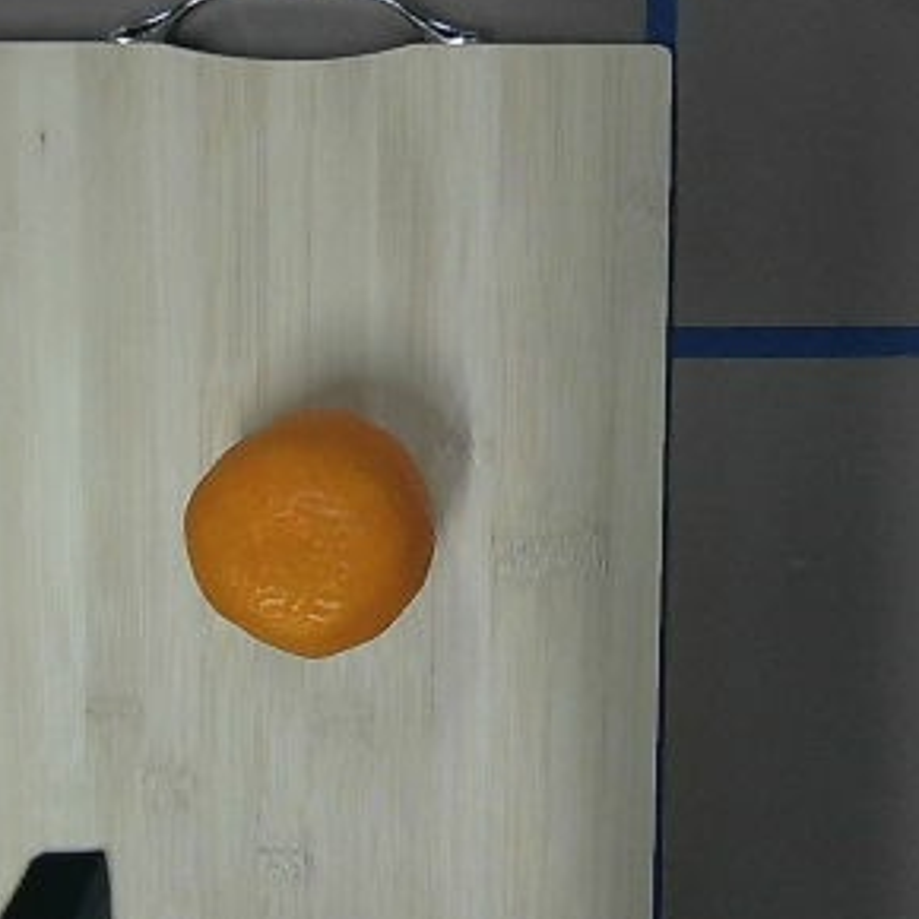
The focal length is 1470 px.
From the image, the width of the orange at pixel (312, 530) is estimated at 69 mm.
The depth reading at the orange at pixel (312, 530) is 408 mm.
